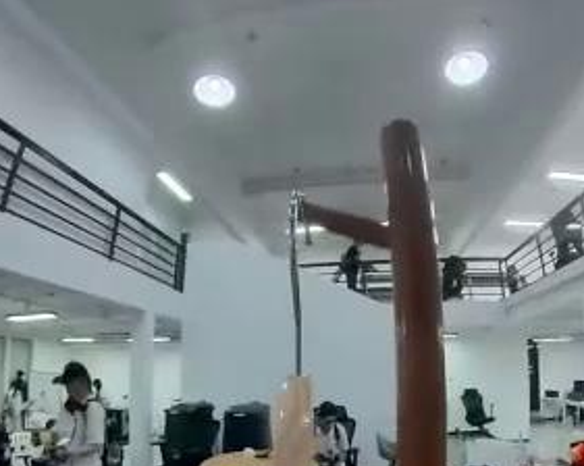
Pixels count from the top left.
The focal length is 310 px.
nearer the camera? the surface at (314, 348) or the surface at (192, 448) The surface at (192, 448)
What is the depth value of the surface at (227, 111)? 591 centimetres
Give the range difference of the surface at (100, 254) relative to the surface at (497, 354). -249 centimetres
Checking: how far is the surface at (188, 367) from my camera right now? 456 centimetres
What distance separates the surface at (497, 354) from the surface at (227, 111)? 767 centimetres
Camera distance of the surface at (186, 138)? 627 centimetres
